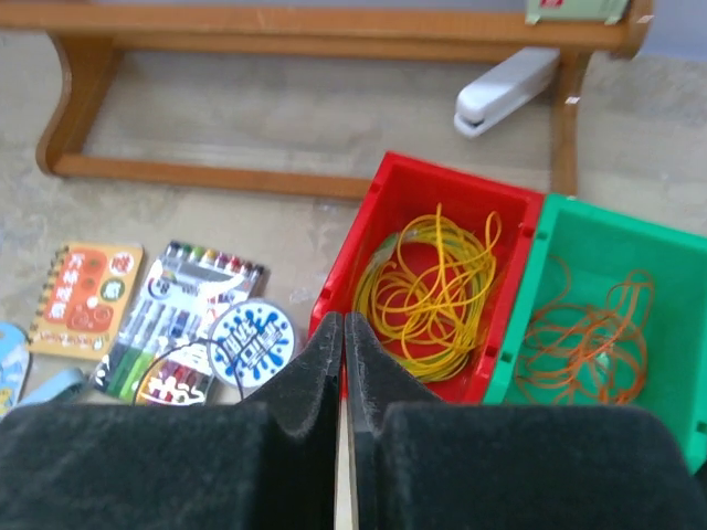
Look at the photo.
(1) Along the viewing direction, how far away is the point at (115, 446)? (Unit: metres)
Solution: I'd estimate 0.03 metres.
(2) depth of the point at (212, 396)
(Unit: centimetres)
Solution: 37 centimetres from the camera.
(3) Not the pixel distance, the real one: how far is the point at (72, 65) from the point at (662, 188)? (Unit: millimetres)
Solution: Straight line: 567 millimetres.
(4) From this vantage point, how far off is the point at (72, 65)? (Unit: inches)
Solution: About 19 inches.
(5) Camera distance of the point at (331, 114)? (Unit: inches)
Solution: It's about 19 inches away.
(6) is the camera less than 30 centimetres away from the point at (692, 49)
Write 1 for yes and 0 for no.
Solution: 0
